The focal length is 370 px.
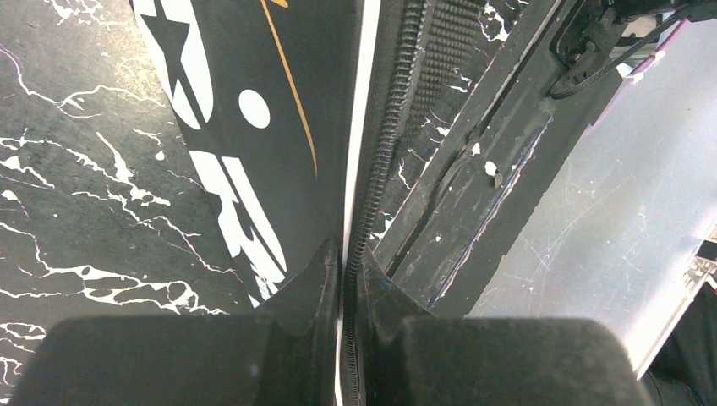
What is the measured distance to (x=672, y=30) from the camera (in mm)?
420

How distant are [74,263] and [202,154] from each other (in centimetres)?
11.6

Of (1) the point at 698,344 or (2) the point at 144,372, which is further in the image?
(1) the point at 698,344

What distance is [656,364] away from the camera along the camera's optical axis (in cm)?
76.1

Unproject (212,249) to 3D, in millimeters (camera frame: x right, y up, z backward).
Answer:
(-109, -33, -288)

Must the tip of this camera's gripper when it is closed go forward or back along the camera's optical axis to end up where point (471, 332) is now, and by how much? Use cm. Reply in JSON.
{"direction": "back", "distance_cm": 11.7}

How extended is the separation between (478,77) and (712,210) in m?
0.53

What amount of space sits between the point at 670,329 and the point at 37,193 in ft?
2.92

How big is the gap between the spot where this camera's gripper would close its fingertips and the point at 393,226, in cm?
20.4

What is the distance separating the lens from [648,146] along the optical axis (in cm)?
46.9

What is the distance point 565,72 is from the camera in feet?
1.25

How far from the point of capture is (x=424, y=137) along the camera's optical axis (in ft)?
1.10

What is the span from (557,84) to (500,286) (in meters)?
0.23

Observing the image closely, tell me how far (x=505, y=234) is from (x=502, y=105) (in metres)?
0.14

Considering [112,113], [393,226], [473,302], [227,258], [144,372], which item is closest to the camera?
[144,372]

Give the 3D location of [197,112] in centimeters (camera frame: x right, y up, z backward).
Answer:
(-10.4, 6.4, -24.7)

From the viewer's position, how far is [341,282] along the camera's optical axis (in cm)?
11.5

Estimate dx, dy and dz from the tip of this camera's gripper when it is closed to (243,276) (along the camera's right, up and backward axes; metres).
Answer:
(-0.085, -0.039, -0.149)

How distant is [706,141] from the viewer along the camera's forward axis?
518mm

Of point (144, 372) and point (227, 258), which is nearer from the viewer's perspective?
point (144, 372)

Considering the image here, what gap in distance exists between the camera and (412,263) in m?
0.37

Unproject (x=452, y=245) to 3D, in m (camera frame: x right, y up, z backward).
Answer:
(0.107, -0.041, -0.386)

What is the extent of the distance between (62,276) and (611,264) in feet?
2.04

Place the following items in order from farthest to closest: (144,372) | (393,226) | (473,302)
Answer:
(473,302), (393,226), (144,372)

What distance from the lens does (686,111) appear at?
48.0 centimetres

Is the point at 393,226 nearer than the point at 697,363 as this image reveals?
Yes

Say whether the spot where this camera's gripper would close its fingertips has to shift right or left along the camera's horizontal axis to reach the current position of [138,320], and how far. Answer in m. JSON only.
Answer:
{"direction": "left", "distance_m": 0.018}
